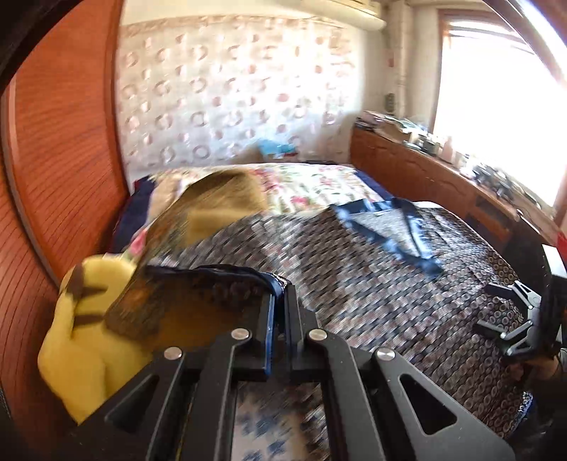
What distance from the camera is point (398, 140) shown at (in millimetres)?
1546

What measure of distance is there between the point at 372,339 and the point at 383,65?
104.30 inches

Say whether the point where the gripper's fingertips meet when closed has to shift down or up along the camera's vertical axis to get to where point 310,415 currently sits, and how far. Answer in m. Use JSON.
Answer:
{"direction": "down", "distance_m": 0.124}

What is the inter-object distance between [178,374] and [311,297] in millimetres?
213

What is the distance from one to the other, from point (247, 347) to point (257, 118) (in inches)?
80.02

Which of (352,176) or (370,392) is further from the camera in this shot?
(352,176)

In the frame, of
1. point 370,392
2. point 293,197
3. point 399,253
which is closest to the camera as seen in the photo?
point 370,392

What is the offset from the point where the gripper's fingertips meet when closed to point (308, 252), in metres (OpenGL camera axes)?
(0.039, 0.009, -0.185)

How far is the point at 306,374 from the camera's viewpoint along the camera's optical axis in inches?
2.38

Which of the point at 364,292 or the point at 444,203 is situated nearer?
the point at 364,292

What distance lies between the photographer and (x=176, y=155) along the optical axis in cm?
171.6

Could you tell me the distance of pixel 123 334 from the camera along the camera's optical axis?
0.15 m

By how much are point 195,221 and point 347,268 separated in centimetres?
21.7

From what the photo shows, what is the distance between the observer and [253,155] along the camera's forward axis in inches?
76.81

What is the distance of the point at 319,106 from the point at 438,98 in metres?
1.18

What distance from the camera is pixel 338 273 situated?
0.29 metres

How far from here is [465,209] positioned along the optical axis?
104.6cm

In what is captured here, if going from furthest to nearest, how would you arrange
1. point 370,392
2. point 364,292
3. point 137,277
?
point 364,292, point 137,277, point 370,392

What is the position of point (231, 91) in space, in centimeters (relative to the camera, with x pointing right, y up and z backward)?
(-43.3, 123.3, -154.0)

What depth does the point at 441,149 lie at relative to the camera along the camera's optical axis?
1.32 metres

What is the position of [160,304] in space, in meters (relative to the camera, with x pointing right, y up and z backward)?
(-0.110, -0.063, -0.168)

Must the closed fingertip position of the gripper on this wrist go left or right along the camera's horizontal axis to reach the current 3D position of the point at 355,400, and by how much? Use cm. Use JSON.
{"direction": "right", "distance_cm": 2.0}

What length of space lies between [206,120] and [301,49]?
3.605ft

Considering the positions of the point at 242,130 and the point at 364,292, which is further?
the point at 242,130

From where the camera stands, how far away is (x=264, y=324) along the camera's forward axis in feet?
0.26

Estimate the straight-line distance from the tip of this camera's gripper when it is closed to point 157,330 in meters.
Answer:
0.12

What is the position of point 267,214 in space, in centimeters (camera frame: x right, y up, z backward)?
(-2.0, 3.0, -30.2)
